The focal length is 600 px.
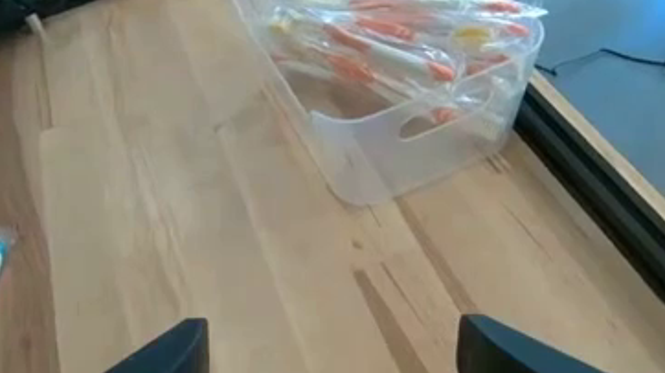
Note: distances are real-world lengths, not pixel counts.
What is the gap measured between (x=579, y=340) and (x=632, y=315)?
32 mm

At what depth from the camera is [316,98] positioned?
44.6 cm

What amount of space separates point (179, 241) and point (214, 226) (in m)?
0.024

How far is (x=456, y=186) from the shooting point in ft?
1.246

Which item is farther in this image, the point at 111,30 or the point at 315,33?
the point at 111,30

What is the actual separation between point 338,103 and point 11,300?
10.15 inches

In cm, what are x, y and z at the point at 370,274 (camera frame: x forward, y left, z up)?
(34.4, -2.1, -5.1)

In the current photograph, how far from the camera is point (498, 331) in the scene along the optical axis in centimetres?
9.7

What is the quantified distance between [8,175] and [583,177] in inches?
15.69

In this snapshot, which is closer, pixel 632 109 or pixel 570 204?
pixel 570 204

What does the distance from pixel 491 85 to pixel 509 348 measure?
0.271 metres

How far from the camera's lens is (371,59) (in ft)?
1.201

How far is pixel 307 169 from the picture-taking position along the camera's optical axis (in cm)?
40.4

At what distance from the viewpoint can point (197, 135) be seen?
17.31 inches

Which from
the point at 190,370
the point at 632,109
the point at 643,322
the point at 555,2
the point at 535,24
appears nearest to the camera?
the point at 190,370

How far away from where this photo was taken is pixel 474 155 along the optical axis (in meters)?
0.382

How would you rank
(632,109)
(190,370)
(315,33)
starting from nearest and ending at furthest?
(190,370), (315,33), (632,109)

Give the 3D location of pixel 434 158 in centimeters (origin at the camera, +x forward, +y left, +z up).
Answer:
(36.5, -6.0, 1.6)

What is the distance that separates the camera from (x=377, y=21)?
0.385 metres

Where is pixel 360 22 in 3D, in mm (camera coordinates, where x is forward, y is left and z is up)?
(386, -17, 102)

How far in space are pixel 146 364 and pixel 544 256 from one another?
0.978ft

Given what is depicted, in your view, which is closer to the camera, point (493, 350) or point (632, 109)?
point (493, 350)

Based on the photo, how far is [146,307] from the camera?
1.130ft
